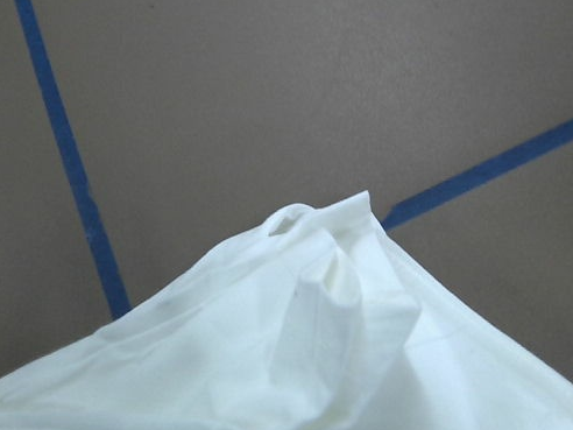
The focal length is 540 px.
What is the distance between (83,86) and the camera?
0.315 m

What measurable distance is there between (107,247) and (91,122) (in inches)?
2.99

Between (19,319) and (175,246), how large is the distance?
83 millimetres

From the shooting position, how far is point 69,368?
0.824 feet

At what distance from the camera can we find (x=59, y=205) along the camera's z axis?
28.9cm

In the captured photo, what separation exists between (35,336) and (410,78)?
0.739ft

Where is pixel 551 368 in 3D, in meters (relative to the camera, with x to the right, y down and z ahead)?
(0.107, 0.062, 0.214)

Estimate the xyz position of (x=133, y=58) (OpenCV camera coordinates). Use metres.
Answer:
(-0.089, -0.091, 0.315)

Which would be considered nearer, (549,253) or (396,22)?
(549,253)

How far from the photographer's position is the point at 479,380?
0.216 metres

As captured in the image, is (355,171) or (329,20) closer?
(355,171)

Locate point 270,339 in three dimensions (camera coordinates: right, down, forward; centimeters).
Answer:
(-0.7, 5.4, 23.5)

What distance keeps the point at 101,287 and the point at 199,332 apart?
2.37 inches

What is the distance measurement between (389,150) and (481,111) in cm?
5.0

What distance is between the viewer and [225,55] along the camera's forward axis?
0.303 metres

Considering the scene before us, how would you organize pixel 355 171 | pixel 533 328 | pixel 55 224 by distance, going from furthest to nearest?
pixel 55 224
pixel 355 171
pixel 533 328

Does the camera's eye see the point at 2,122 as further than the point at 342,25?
Yes

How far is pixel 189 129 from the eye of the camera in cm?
29.1

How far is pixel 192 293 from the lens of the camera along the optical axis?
0.825ft

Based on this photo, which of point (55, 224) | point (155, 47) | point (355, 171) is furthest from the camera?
point (155, 47)

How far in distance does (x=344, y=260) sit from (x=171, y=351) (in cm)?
8.6

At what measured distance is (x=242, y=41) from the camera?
0.999 feet

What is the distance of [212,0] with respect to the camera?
12.56 inches
